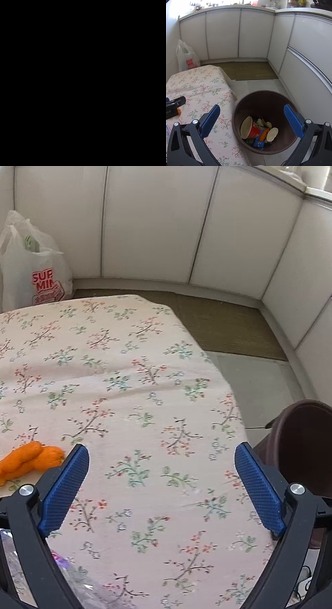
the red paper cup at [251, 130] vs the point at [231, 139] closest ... The point at [231, 139]
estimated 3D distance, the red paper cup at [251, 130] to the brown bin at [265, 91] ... 20.3 cm
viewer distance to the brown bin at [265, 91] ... 33.4 cm
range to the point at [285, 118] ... 32.5 cm
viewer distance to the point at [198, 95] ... 31.9 cm
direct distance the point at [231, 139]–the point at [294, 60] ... 63.0 cm
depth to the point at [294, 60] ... 52.2 cm
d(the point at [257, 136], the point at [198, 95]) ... 36.4 cm
